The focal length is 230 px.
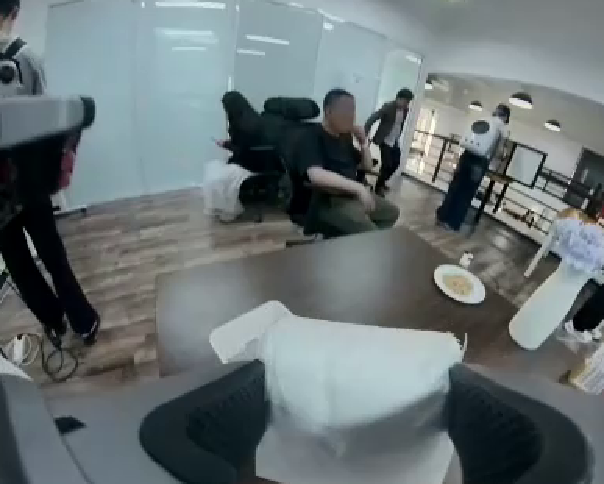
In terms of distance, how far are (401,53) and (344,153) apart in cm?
330.2

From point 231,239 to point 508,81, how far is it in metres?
4.19

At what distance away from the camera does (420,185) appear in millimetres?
4100

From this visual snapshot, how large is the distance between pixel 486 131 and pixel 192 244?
291.3 centimetres

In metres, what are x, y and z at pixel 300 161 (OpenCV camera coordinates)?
(-0.019, -0.477, 1.390)

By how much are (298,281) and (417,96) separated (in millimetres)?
4606

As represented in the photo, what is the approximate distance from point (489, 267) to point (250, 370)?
257.7cm

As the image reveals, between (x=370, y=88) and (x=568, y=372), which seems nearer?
(x=568, y=372)

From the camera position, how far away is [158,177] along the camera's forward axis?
115.75 inches

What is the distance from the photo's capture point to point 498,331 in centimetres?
41.0

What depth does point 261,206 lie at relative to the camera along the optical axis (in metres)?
2.79

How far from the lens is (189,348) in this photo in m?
0.40

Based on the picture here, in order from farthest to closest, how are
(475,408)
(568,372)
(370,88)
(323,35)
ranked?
(370,88)
(323,35)
(568,372)
(475,408)

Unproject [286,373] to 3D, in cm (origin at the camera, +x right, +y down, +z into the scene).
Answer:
(-0.7, 4.3, 7.2)

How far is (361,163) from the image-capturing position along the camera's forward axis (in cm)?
150.6

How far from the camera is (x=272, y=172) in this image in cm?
235.8

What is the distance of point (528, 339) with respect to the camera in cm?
34.8

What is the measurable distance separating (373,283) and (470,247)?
2.32m

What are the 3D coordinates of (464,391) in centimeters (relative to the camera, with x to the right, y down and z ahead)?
(4.8, 4.7, 5.4)

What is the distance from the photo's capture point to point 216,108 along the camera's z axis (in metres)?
2.77

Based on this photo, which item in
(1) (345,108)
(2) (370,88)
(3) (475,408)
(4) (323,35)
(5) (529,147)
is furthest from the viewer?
(2) (370,88)

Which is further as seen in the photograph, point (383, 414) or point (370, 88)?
point (370, 88)

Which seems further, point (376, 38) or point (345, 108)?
point (376, 38)
